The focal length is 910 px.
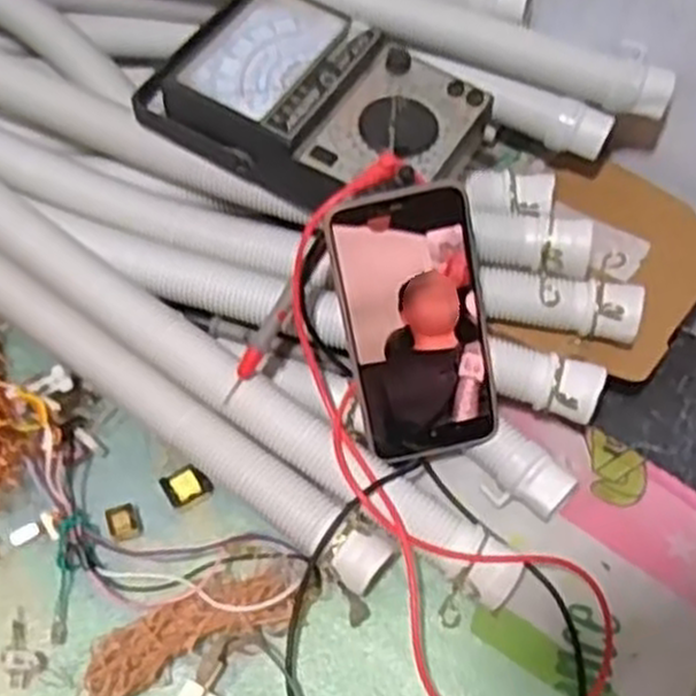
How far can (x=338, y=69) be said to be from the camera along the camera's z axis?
526 millimetres

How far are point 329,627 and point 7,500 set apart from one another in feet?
0.655

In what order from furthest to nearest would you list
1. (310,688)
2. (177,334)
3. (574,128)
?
(574,128)
(177,334)
(310,688)

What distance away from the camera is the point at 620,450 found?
564 millimetres

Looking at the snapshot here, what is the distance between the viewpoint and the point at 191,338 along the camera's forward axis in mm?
526

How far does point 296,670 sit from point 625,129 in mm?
423

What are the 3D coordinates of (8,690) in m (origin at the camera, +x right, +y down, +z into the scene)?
(-0.175, 0.177, 0.468)

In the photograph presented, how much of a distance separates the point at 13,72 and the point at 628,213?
1.356 ft

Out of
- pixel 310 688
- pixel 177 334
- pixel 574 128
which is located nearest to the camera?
pixel 310 688

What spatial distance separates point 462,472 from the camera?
54.5cm

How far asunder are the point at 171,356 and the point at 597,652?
0.287 metres

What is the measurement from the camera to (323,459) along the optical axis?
0.504 metres

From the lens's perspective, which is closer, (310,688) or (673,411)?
(310,688)

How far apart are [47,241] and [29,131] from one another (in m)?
0.082

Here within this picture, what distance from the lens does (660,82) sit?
55.9 cm

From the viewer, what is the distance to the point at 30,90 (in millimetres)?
570

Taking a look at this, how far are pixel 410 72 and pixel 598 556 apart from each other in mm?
305

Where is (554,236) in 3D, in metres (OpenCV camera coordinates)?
(0.119, -0.065, 0.523)

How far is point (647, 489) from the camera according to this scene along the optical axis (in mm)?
550

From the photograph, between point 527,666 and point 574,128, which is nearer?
point 527,666

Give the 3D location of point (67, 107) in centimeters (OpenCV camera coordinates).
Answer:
(-17.7, -15.2, 57.1)

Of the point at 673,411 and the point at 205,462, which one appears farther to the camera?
the point at 673,411

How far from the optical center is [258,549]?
1.664 feet
